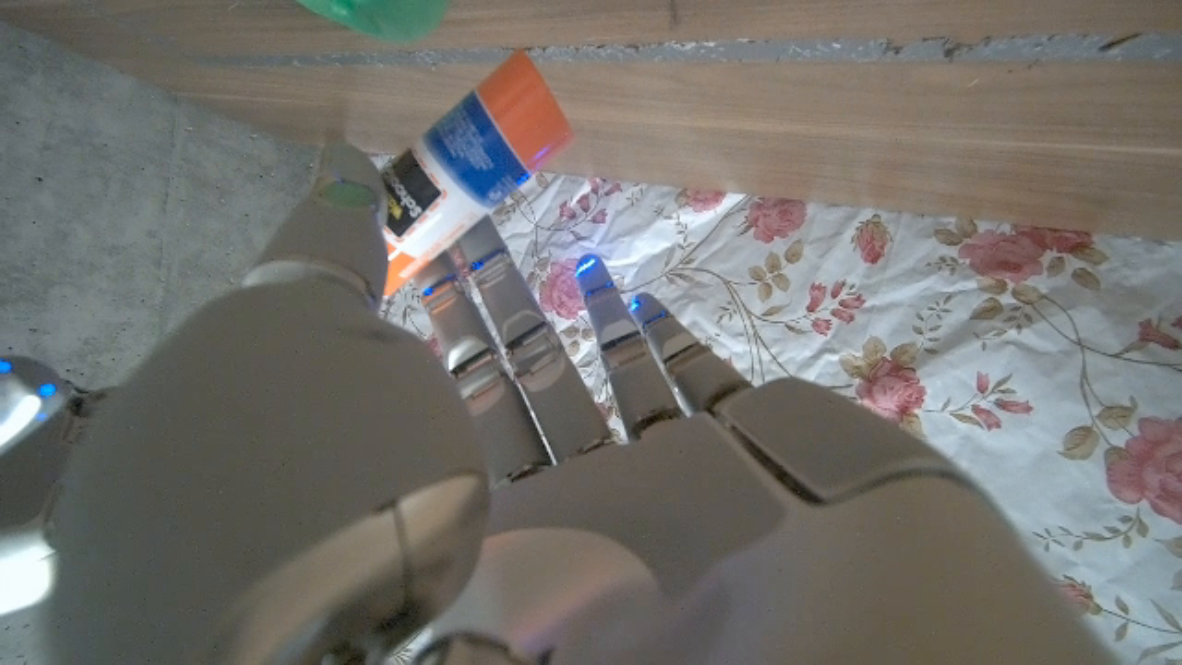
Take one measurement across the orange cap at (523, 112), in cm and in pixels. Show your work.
Physical size ≈ 1.6 cm
Edge pixels: (500, 128), (551, 94)
Apparent size = √((551 - 500)² + (128 - 94)²) = 61 px
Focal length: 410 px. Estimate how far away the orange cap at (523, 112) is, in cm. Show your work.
Distance from the camera = focal length × physical size / apparent size = 410 × 1.6 / 61 = 10.8 cm
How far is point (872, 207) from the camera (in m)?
0.441
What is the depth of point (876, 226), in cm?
43.9
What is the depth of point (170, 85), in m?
0.559
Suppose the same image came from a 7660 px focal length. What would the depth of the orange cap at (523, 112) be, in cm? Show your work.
Distance from the camera = focal length × physical size / apparent size = 7660 × 1.6 / 61 = 200.9 cm
